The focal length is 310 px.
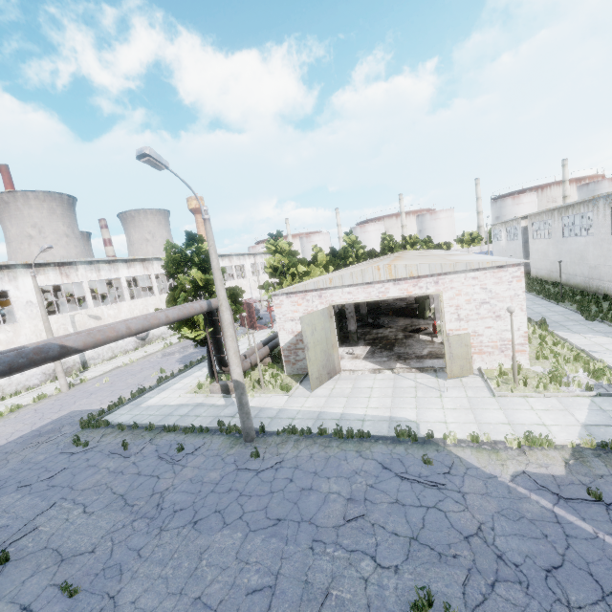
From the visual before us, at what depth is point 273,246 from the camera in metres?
31.0

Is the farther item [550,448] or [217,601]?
[550,448]

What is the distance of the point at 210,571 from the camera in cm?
691

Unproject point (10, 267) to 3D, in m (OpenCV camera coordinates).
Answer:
(-22.91, -3.00, 23.69)

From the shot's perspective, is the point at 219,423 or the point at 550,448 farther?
the point at 219,423

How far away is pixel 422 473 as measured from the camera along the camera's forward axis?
29.0ft

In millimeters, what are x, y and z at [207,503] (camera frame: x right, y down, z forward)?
(-2885, 5813, 9008)

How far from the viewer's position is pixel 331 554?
687 centimetres

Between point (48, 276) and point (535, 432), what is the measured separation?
34.2 m

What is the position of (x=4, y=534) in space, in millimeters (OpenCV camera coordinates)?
(-8904, 6731, 9031)

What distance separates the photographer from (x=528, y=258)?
138ft

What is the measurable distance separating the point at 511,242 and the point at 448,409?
4514 centimetres

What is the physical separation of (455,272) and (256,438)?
38.4 feet

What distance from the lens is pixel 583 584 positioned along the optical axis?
5543 mm

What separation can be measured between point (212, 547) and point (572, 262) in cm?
3682

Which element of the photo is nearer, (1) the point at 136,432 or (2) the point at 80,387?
(1) the point at 136,432

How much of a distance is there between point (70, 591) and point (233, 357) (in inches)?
271

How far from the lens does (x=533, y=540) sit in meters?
6.46

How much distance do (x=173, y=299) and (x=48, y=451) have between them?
29.2 feet

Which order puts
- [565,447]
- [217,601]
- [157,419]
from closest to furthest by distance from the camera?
[217,601]
[565,447]
[157,419]

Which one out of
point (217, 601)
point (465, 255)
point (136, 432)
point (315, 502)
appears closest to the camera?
point (217, 601)

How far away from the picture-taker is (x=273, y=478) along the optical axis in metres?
9.62

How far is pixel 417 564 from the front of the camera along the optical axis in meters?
6.35
